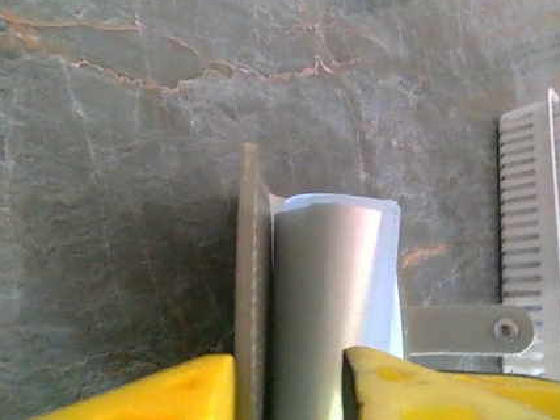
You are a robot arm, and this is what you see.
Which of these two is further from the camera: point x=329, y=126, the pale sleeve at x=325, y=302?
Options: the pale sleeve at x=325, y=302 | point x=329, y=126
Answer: point x=329, y=126
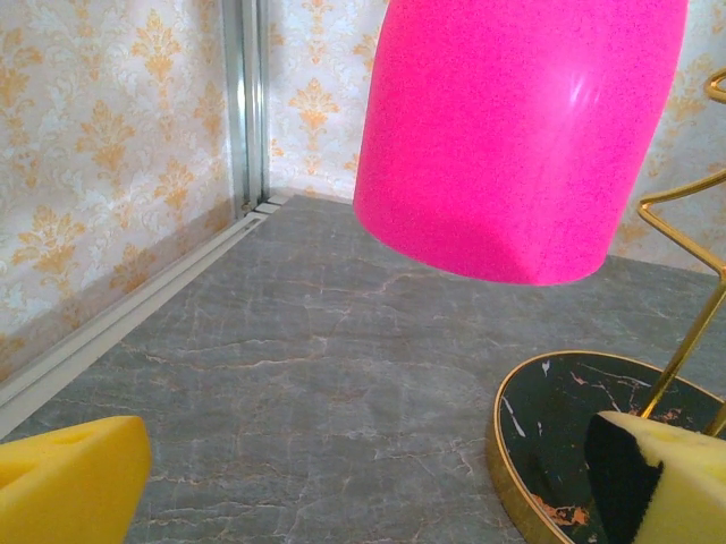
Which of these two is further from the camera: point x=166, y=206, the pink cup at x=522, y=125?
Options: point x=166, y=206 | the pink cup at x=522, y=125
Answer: point x=166, y=206
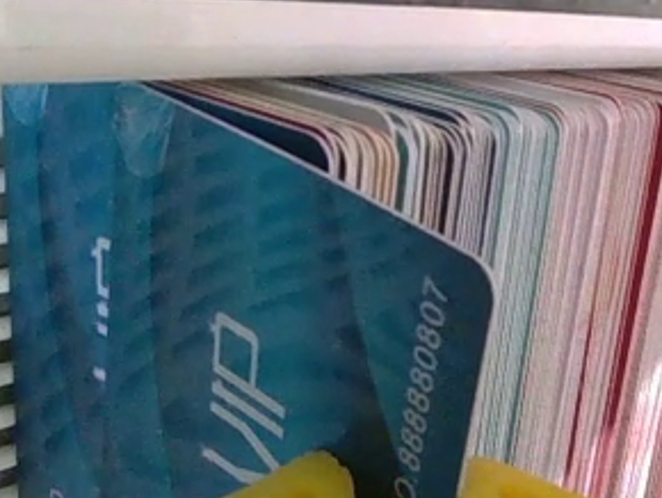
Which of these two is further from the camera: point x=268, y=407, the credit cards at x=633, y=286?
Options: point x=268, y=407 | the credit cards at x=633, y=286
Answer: the credit cards at x=633, y=286
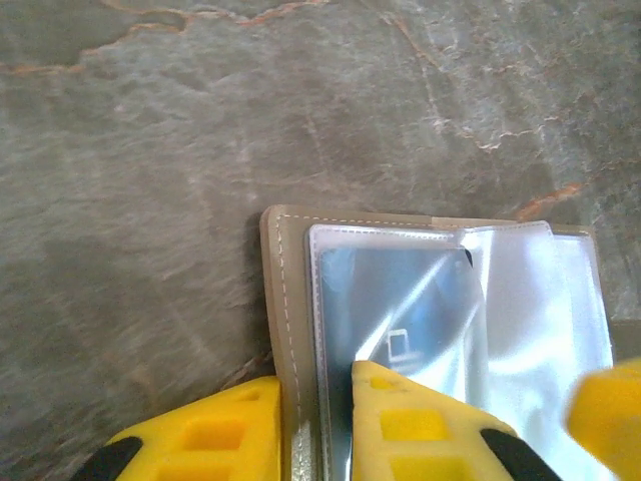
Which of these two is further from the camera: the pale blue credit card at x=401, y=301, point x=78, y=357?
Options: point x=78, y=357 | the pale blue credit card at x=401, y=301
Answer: the pale blue credit card at x=401, y=301
